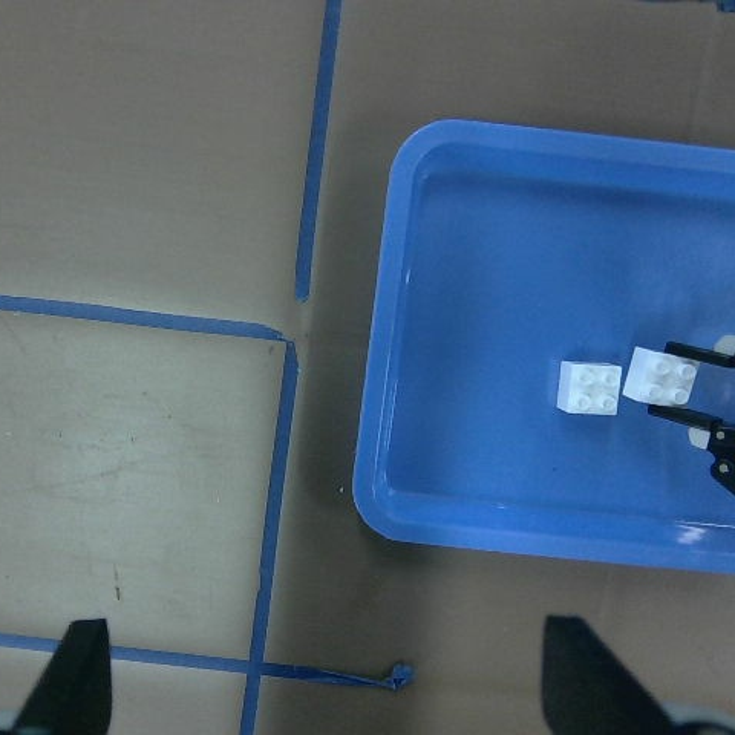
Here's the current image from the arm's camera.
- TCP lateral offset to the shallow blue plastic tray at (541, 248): 16.3 cm to the right.
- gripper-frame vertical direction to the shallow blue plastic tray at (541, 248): Up.
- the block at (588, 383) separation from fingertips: 35.3 cm.
